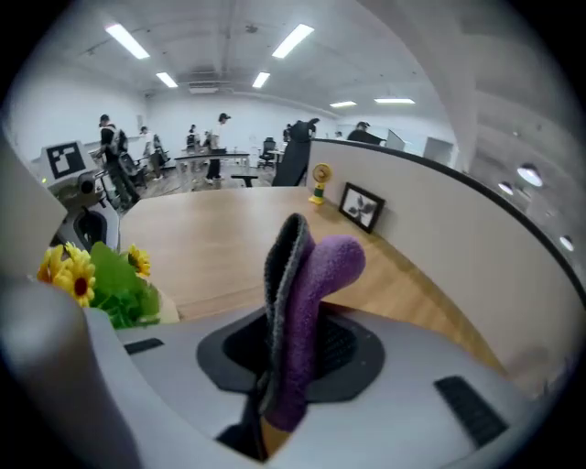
the spot at [276, 180] z distance from camera (cm): 112.0
estimated depth of the cloth near [307, 294] (cm): 7.1
depth at the spot at [290, 162] (cm): 96.6
